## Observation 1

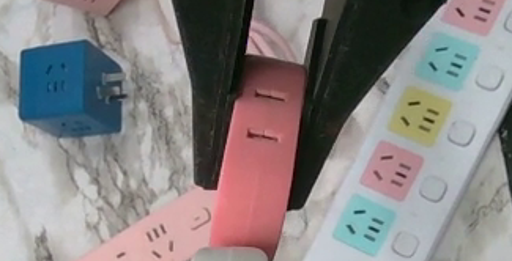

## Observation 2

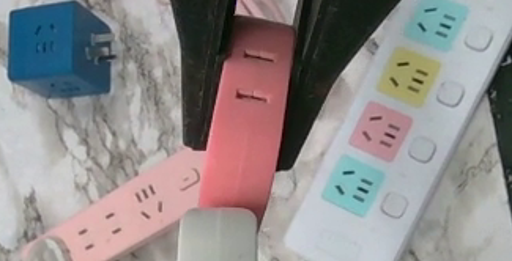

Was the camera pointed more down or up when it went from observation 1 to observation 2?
down
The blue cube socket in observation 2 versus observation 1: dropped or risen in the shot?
risen
